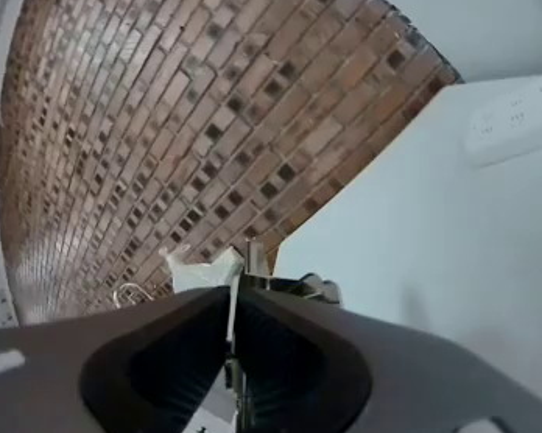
From where the picture was taken, the spot at pixel column 316, row 240 is about 536 mm away.
The spot at pixel column 226, row 109 is at a depth of 604 mm.
In this photo, of the spot at pixel column 421, row 267 and the spot at pixel column 228, row 100, the one closer to the camera is the spot at pixel column 421, row 267.
